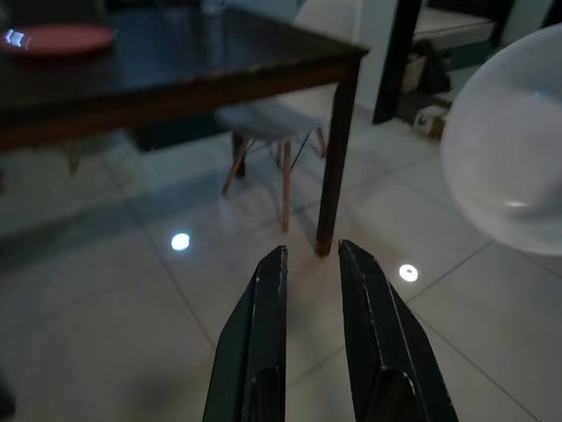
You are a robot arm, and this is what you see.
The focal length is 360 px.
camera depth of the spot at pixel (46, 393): 83.3 centimeters
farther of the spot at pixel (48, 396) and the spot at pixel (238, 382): the spot at pixel (48, 396)
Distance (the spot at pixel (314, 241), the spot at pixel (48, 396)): 84.2 centimeters
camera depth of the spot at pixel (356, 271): 8.9 centimeters
